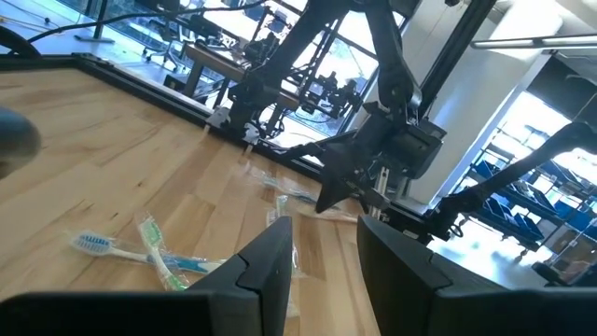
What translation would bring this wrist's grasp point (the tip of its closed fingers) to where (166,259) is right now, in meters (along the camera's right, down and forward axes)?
(-0.145, 0.070, 0.193)

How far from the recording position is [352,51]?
3628 mm

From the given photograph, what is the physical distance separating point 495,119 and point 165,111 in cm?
433.0

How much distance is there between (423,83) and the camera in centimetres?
68.4

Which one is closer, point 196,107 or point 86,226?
point 86,226

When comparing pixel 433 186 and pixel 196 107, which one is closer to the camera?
pixel 196 107

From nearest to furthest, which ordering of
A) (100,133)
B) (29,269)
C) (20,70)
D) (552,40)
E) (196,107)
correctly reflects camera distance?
(29,269)
(100,133)
(20,70)
(196,107)
(552,40)

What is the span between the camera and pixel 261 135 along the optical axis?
0.75 metres

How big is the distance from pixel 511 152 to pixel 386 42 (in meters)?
4.61

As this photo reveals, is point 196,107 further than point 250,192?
Yes

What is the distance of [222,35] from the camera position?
3.43 m

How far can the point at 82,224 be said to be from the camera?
29.9 cm

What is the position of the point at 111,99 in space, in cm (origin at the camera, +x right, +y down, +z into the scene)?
(-37.5, -14.2, 59.4)

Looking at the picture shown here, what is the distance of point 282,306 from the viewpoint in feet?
0.26

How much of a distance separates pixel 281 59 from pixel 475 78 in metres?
4.08

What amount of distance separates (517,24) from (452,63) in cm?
390.8

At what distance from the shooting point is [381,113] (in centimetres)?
50.0

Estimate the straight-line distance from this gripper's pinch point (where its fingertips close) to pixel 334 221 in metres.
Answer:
0.49

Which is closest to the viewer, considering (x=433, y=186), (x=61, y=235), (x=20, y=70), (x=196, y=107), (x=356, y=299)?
(x=61, y=235)

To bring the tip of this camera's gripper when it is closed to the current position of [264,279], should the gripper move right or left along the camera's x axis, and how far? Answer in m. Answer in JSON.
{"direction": "left", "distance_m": 0.017}

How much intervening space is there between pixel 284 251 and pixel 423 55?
182.91 inches

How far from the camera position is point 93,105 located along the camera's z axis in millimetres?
532

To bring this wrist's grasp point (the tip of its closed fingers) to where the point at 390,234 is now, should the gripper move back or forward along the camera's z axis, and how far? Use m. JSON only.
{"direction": "back", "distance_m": 0.023}

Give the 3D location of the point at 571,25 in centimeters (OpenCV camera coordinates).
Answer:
(301.6, -161.6, 333.6)

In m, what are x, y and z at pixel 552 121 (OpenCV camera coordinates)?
(3.471, -0.675, 4.111)

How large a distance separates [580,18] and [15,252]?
15.825ft

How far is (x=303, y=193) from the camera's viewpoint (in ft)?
2.08
